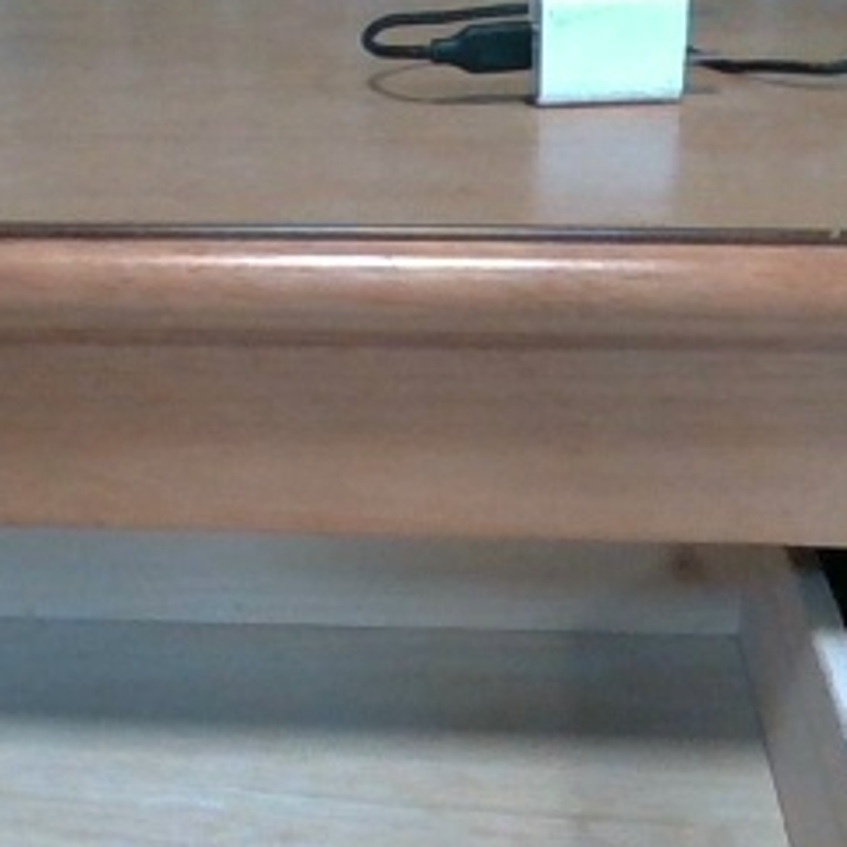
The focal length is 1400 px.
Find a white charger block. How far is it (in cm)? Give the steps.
Pixel: (610, 33)
Edges: (540, 36), (687, 36)
Apparent size = 687 - 540 = 147 px
Physical size: about 4.8 cm
Depth = focal length * physical size / apparent size = 1400 * 4.8 / 147 = 45.7 cm
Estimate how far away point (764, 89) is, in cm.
46.9
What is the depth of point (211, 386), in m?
0.37
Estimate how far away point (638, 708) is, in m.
0.51
